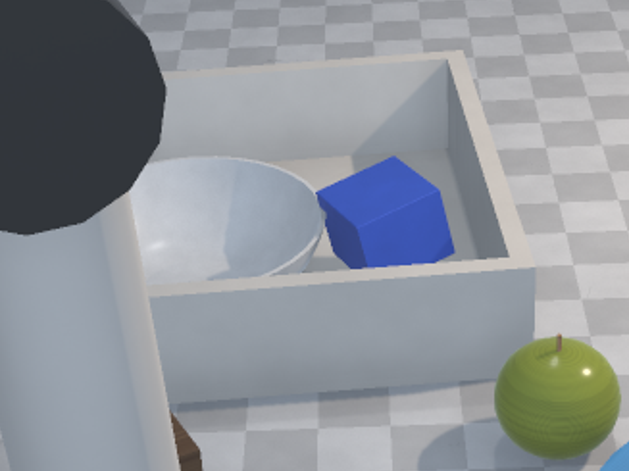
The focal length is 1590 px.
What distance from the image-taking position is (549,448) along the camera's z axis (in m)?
0.838

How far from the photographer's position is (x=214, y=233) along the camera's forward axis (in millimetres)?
1064

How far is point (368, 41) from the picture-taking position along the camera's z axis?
1360 mm

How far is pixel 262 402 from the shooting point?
924 millimetres

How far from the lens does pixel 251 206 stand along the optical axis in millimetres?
1061
